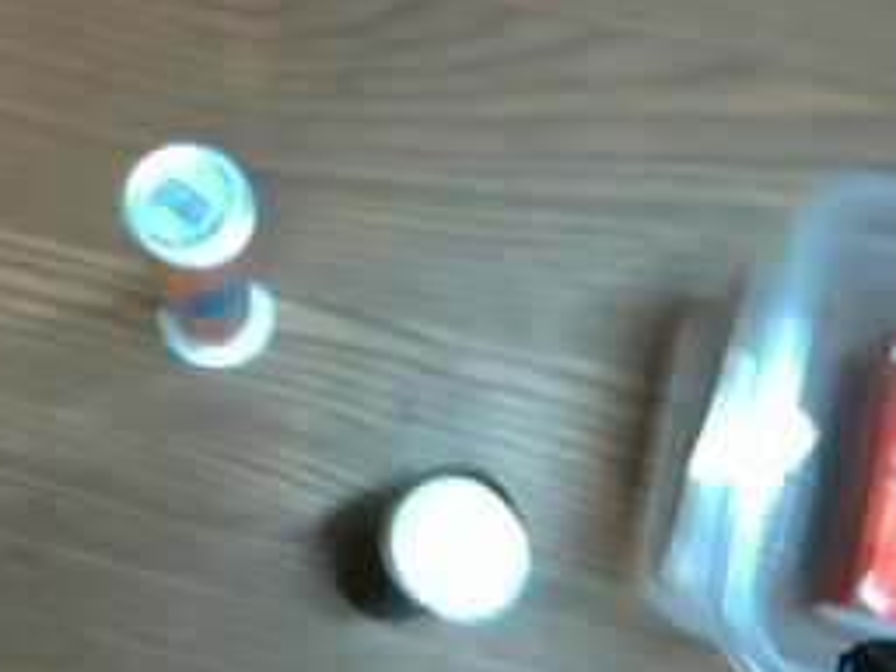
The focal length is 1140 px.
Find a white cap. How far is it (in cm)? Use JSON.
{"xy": [456, 537], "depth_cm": 25.8}
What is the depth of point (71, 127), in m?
0.395
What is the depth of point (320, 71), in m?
0.401
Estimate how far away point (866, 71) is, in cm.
40.4
